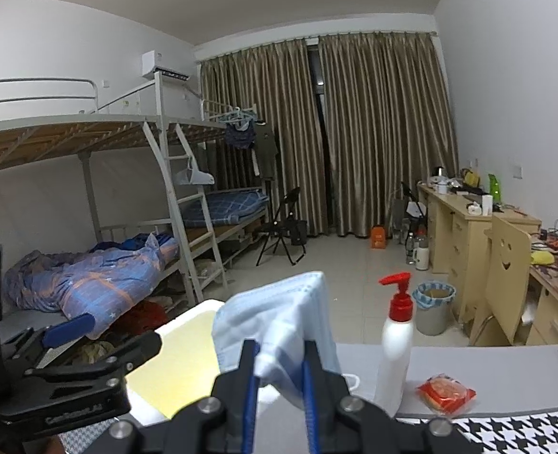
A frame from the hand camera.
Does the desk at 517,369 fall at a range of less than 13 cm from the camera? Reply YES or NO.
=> NO
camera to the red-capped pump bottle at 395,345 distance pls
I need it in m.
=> 0.282 m
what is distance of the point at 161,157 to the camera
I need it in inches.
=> 69.2 in
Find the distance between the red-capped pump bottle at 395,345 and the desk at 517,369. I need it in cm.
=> 29.7 cm
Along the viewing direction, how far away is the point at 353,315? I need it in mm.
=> 1939 mm
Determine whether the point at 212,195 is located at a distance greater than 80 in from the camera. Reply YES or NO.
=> YES
